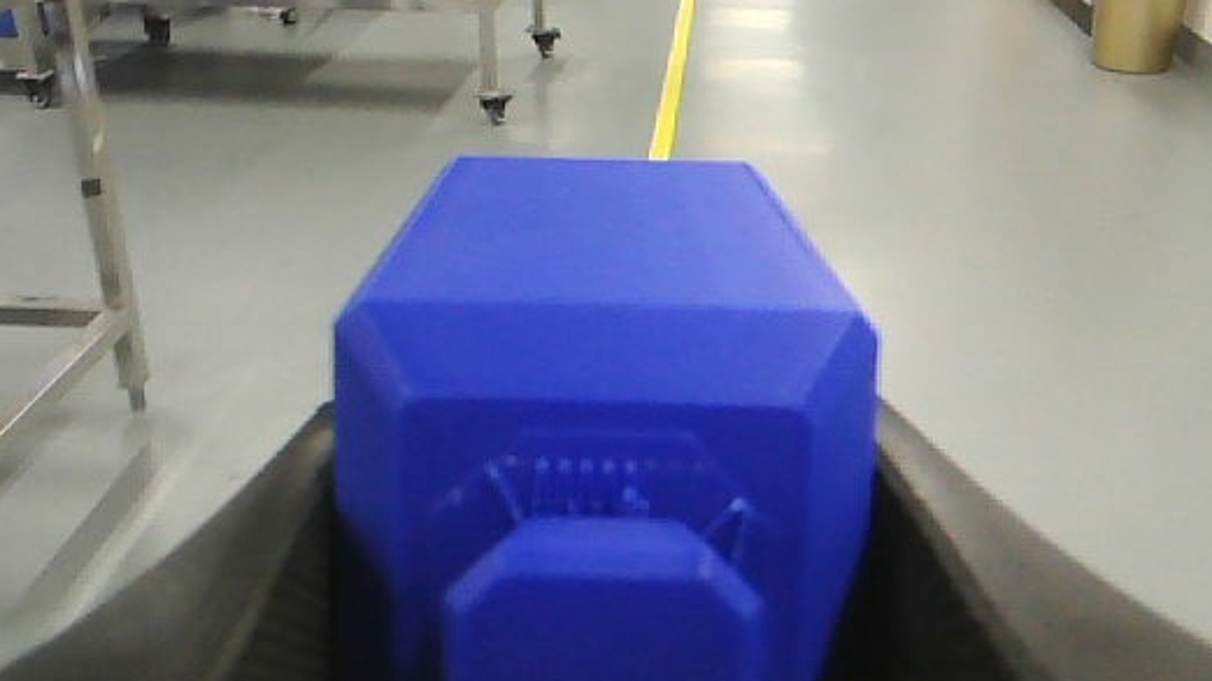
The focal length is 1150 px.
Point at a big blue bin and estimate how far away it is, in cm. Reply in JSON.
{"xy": [606, 366], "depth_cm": 9.1}
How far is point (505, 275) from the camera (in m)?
0.10
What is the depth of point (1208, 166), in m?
2.95
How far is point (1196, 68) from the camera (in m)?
3.63
